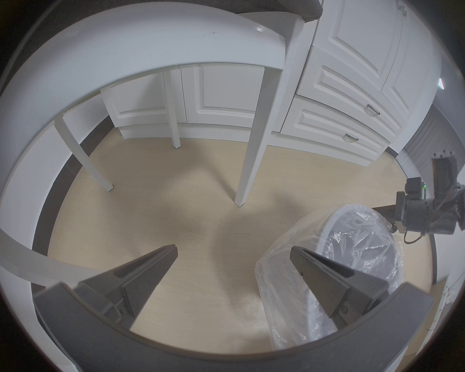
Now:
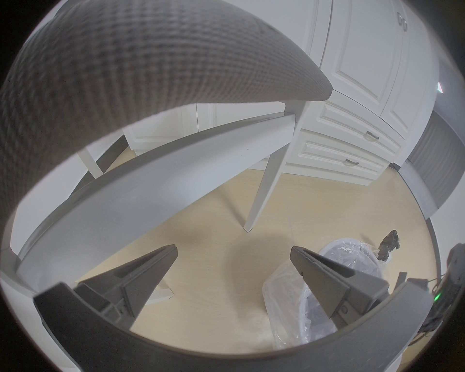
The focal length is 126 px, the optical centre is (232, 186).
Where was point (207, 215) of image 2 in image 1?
[194, 189]
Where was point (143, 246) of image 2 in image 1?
[124, 226]
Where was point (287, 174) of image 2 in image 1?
[283, 147]
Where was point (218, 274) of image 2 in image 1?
[205, 254]
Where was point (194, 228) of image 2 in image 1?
[179, 204]
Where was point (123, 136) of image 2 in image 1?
[107, 116]
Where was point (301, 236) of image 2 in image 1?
[298, 211]
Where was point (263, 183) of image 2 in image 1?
[253, 136]
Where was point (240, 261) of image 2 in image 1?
[231, 239]
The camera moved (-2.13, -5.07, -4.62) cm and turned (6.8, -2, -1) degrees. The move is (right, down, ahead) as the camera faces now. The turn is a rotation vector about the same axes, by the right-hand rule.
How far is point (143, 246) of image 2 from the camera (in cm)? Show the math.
Match in image 1: (124, 226)
Lens distortion: too large to triangulate
Depth by eye ≈ 34.8 cm
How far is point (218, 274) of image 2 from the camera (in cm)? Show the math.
Match in image 1: (205, 254)
Lens distortion: too large to triangulate
Depth by eye ≈ 32.8 cm
